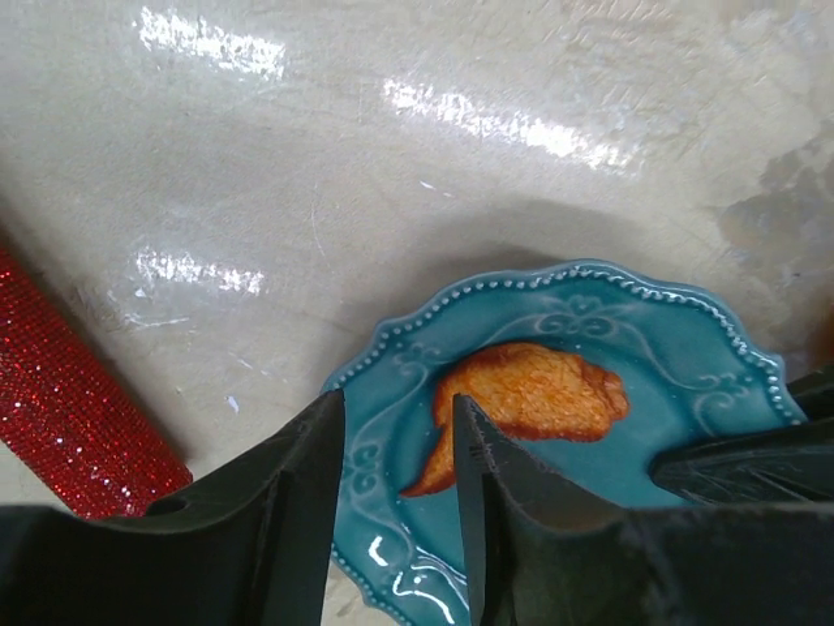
Only counting the approach direction, the teal plate near (696,377) is forward of the fingertip plane by 3.2 cm.
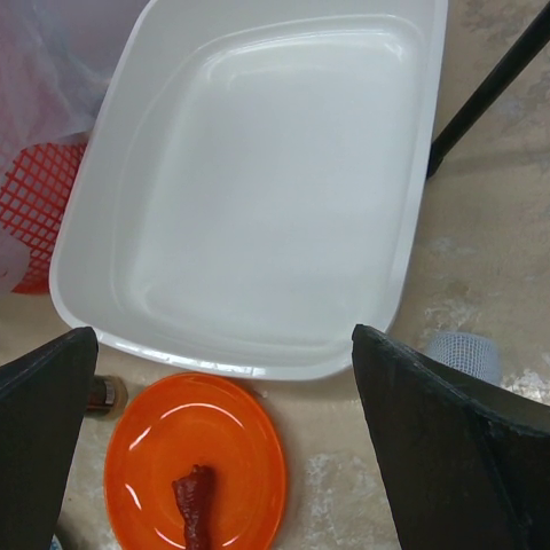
Only counting the approach direction, the orange plate near (191,418) is forward of the fingertip plane by 6.3 cm.
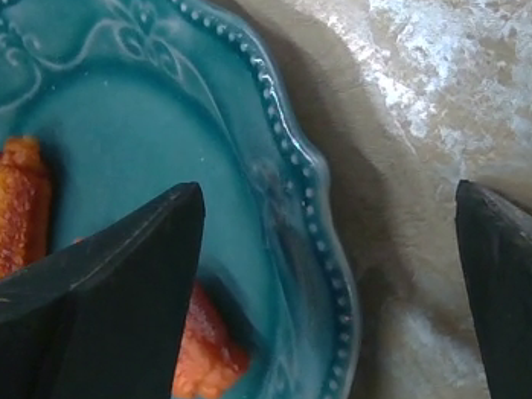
Only counting the approach direction, the teal plate near (145,90) is forward of the fingertip plane by 4.9 cm.
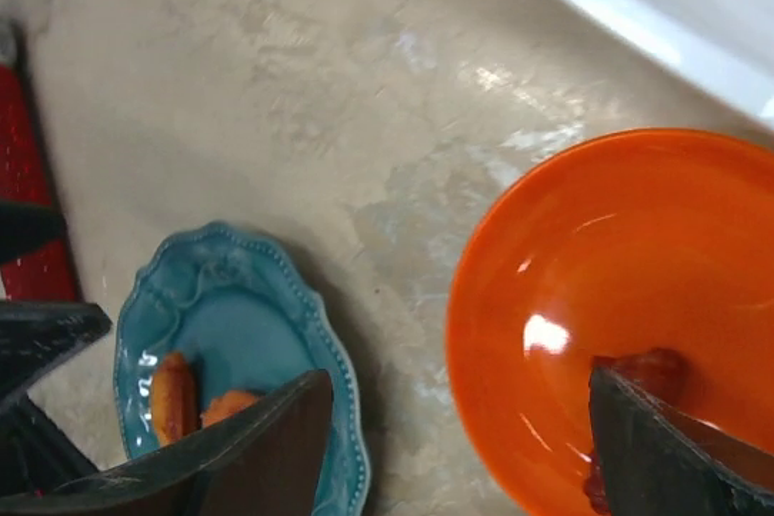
Only counting the approach direction, the orange plate near (687,240) is forward of the fingertip plane by 5.6 cm.
